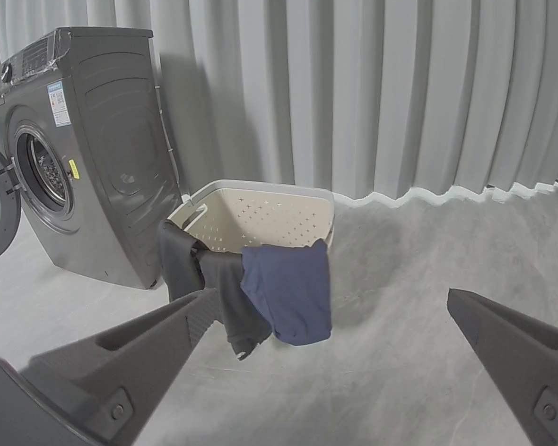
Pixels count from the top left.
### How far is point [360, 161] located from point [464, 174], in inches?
22.7 inches

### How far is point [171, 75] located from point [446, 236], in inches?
53.2 inches

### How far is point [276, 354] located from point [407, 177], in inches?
36.7 inches

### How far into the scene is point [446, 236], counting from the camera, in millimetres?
882 millimetres

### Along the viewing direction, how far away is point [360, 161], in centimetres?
103.1 centimetres

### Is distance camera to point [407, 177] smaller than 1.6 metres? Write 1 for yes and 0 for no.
1

